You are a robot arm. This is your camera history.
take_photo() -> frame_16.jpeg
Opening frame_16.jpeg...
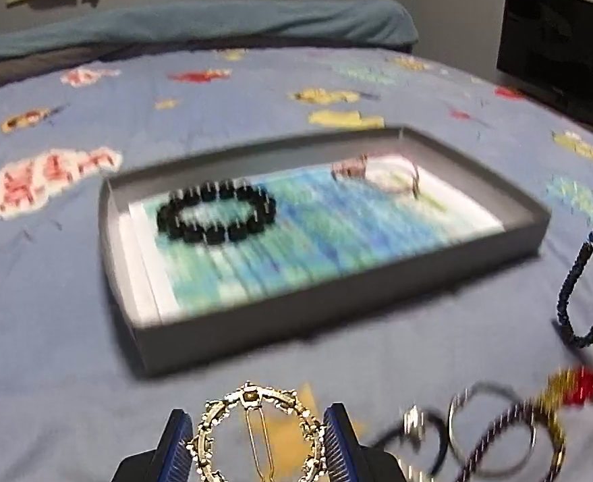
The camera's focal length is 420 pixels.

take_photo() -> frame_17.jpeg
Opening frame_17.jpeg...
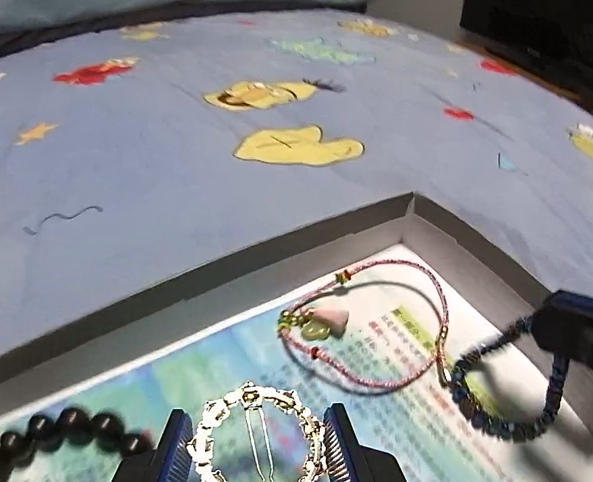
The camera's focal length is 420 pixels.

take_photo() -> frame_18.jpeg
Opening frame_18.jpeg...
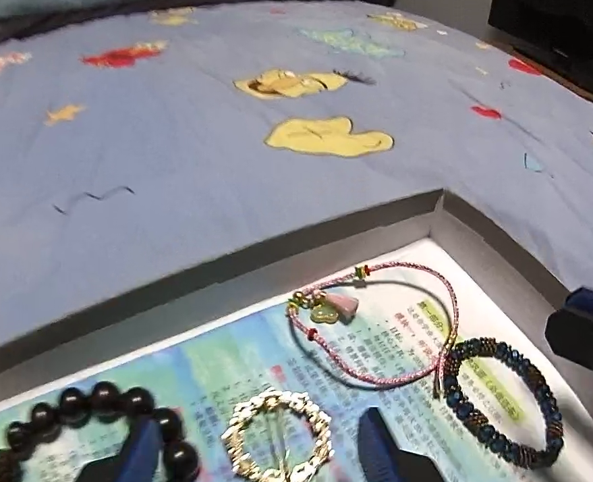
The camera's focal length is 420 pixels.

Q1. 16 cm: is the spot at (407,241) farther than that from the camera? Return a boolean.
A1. True

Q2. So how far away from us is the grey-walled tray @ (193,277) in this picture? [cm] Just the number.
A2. 16.8

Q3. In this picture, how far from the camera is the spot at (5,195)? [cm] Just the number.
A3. 26.1

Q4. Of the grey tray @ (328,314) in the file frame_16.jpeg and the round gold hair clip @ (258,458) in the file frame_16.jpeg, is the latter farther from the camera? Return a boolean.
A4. False

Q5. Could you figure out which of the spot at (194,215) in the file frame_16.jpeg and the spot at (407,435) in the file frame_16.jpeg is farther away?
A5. spot at (194,215) in the file frame_16.jpeg

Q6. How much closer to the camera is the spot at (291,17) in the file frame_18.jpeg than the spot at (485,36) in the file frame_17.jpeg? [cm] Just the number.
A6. 61.7

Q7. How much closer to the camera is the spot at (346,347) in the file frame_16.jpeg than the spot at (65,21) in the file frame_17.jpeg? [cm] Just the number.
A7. 54.9

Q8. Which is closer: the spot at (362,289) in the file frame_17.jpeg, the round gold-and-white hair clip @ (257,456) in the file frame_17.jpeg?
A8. round gold-and-white hair clip @ (257,456) in the file frame_17.jpeg

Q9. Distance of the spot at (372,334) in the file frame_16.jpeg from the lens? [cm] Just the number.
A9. 21.0

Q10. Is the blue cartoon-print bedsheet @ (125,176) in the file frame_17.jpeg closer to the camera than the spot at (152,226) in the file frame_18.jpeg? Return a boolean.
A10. False

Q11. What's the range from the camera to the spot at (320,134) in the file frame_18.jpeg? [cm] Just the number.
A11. 33.4

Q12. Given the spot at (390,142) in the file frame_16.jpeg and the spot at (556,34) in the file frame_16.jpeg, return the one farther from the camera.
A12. spot at (556,34) in the file frame_16.jpeg

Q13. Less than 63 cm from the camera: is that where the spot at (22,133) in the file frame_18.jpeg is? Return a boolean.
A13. True

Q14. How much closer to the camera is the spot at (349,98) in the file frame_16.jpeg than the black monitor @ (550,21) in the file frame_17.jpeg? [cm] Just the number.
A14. 45.3

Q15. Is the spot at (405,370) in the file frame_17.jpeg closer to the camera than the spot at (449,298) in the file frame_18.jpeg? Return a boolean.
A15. True

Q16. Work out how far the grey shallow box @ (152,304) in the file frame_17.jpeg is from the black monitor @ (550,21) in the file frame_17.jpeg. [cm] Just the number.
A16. 156.1

